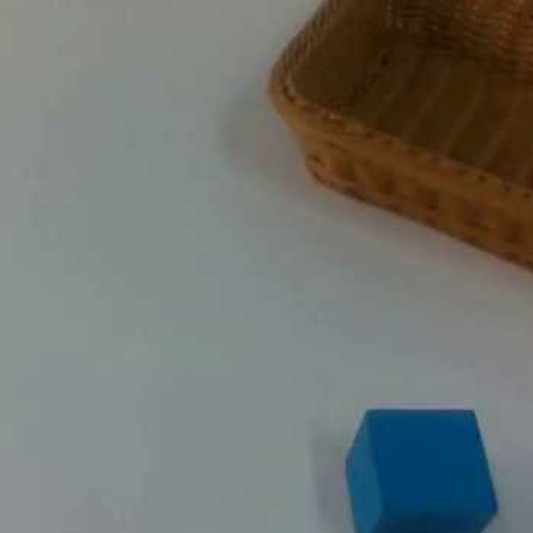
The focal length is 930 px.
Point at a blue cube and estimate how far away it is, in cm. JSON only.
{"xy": [419, 485], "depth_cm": 39.5}
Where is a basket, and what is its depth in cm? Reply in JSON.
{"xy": [457, 107], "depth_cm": 59.0}
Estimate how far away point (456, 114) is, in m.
0.586
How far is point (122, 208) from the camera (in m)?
0.550
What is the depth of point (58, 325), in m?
0.499
